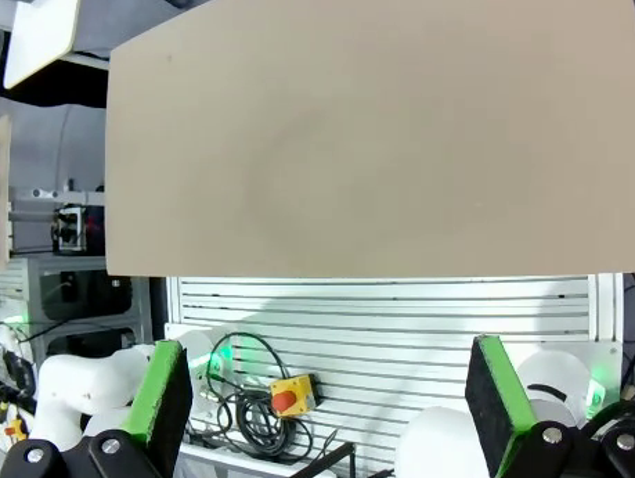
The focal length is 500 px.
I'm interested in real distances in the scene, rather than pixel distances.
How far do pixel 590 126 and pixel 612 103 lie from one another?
47mm

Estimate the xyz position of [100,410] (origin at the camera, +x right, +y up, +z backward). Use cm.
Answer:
(-40.3, -32.4, -84.2)

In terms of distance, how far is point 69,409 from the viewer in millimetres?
865

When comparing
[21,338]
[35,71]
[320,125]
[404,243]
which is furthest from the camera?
[21,338]

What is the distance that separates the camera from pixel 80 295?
97.07 inches

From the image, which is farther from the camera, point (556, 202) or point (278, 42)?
point (278, 42)

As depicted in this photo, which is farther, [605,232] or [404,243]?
[404,243]

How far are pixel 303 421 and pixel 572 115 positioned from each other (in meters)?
0.80

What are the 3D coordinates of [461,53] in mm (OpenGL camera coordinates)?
(220, 280, -707)

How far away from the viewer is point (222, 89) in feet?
3.20

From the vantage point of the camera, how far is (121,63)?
46.48 inches

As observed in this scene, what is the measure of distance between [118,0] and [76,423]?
2605mm

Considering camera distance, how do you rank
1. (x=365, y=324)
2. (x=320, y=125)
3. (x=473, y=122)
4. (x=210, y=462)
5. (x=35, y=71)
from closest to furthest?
(x=473, y=122)
(x=320, y=125)
(x=365, y=324)
(x=210, y=462)
(x=35, y=71)

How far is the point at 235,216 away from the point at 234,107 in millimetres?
216

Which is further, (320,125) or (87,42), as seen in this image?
(87,42)

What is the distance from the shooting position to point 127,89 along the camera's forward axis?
1158 millimetres

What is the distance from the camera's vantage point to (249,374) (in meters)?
1.12

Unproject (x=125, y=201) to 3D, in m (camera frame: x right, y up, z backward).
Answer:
(-0.464, 0.087, -1.151)

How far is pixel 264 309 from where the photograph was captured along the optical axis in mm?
1093

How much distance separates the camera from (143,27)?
8.107 feet

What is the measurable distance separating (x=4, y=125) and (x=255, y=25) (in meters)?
1.24

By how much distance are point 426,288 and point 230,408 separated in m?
0.56

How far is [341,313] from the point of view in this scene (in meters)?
0.99
